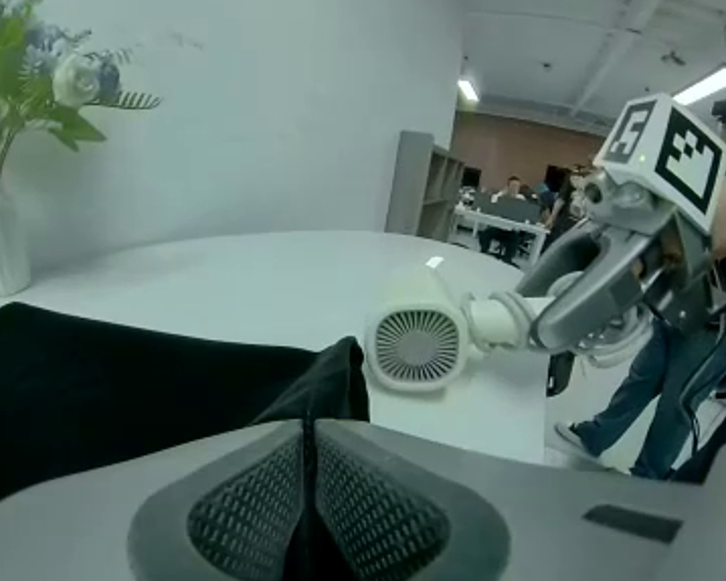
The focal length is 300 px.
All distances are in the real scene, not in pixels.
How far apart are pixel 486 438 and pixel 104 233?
50.3 cm

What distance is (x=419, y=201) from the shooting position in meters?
1.25

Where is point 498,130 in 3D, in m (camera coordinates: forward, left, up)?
(4.683, -2.355, 2.637)

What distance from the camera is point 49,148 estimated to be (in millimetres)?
225

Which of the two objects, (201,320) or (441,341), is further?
(201,320)

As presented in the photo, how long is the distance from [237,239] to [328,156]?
424 mm

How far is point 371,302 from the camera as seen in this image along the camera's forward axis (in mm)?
372

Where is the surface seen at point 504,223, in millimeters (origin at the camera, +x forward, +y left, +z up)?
(3675, -1776, 810)

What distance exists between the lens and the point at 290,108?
589mm

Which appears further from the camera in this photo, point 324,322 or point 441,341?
point 324,322

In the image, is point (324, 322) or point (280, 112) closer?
point (324, 322)

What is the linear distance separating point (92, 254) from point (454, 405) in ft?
1.56

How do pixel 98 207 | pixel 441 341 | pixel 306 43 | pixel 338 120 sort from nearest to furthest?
pixel 441 341, pixel 98 207, pixel 306 43, pixel 338 120

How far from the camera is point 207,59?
1.235 feet

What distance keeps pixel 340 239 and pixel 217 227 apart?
0.24 meters

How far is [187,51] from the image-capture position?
33.9 cm

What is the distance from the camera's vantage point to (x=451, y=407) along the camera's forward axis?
0.754 ft

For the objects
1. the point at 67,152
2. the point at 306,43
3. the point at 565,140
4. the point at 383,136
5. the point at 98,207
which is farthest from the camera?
the point at 565,140

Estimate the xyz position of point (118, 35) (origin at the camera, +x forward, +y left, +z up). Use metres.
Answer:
(0.241, 0.305, 0.338)

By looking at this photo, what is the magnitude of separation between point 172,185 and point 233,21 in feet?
1.03

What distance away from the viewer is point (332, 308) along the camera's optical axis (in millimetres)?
341

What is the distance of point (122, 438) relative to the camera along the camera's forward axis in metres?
0.13
